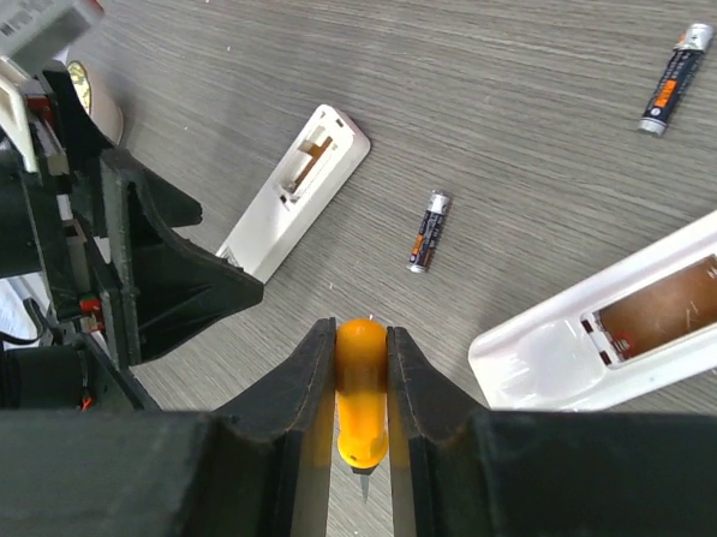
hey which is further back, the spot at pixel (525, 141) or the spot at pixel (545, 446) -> spot at pixel (525, 141)
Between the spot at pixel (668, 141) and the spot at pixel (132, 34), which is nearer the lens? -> spot at pixel (668, 141)
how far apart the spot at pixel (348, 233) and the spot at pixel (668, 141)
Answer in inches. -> 6.5
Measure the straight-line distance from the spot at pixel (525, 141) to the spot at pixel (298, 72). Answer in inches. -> 6.5
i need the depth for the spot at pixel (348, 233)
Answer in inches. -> 11.0
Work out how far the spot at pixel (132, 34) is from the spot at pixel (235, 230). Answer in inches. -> 10.7
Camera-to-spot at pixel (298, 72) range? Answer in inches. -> 12.3
